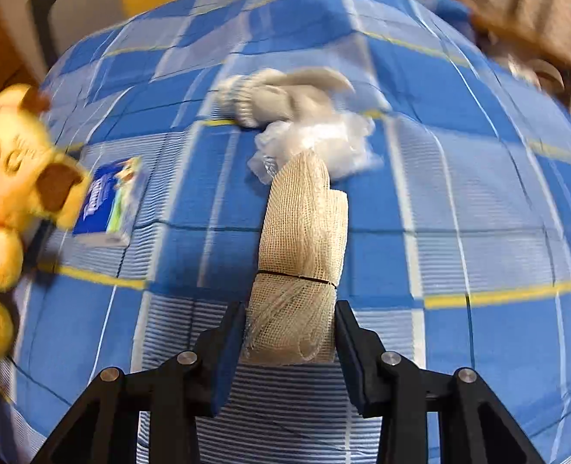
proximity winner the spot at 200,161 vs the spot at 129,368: The spot at 129,368
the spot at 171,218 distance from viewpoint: 19.0cm
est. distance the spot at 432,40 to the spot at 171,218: 40.9cm
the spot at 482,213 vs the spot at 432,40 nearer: The spot at 482,213
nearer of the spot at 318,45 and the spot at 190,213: The spot at 190,213
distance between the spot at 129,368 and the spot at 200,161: 17.1cm
